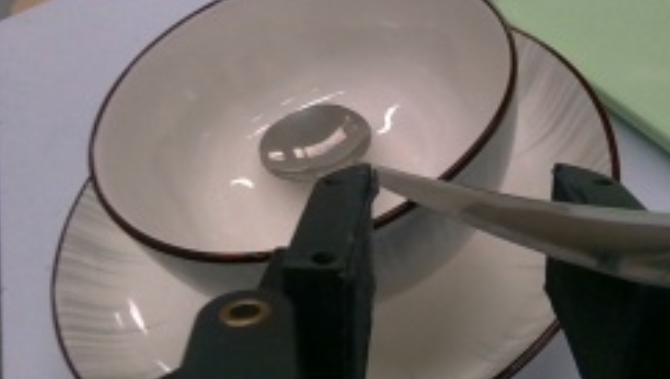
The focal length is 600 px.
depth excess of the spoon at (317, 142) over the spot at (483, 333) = 3.3 cm
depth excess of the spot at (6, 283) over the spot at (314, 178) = 5.0 cm
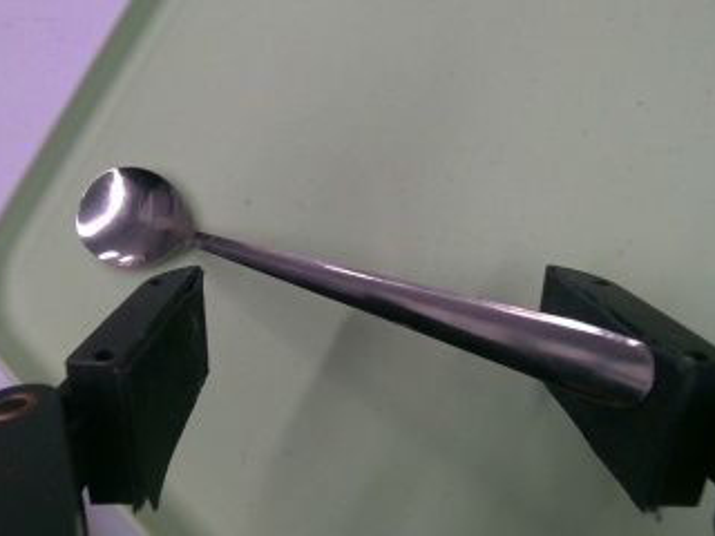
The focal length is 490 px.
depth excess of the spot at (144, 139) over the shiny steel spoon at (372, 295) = 9.8 cm
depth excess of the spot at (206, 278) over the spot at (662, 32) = 2.9 cm
